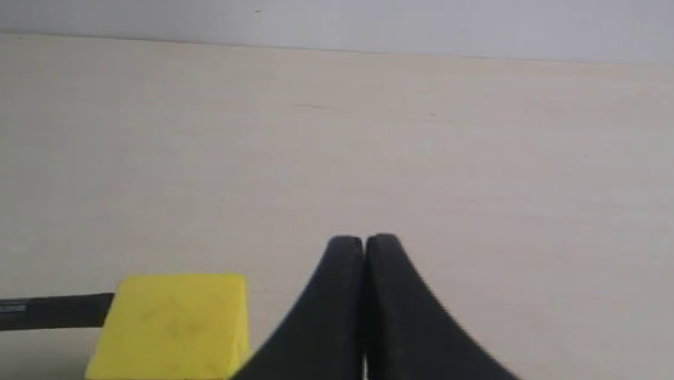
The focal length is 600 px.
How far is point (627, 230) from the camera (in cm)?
41.6
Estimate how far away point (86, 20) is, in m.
0.663
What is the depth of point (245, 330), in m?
0.261
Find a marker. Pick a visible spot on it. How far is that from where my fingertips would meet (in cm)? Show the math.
Where the fingertips would meet: at (365, 281), depth ≈ 12.0 cm
Marker: at (38, 310), depth ≈ 25.1 cm
Forward = object depth - fingertip depth = 25.1 - 12.0 = 13.1 cm
Right of the fingertips ≈ -13.4 cm
Down from the fingertips ≈ 4.8 cm
Total distance = √(forward² + right² + down²) = √(13.1² + (-13.4)² + 4.8²) = 19.3 cm
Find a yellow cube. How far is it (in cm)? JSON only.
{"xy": [171, 338], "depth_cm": 23.2}
